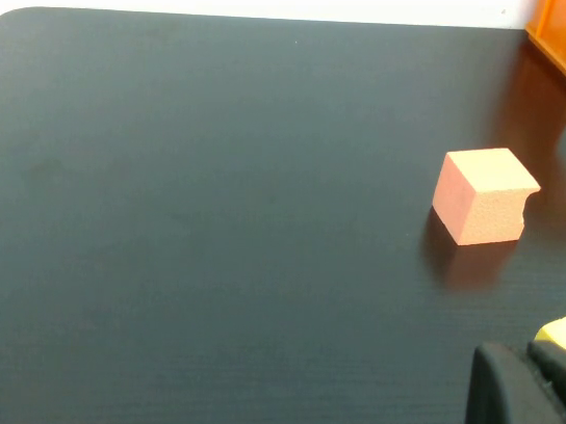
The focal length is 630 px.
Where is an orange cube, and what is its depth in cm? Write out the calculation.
Location: (485, 185)
Opposite edges: (432, 200), (533, 192)
Span in pixels = √((533 - 432)² + (200 - 192)²) = 101 px
True span ≈ 5.5 cm
Distance = focal length · true span / span in pixels = 630 · 5.5 / 101 = 34.3 cm
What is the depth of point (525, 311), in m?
0.309
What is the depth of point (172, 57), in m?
0.495
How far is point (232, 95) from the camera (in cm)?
45.6
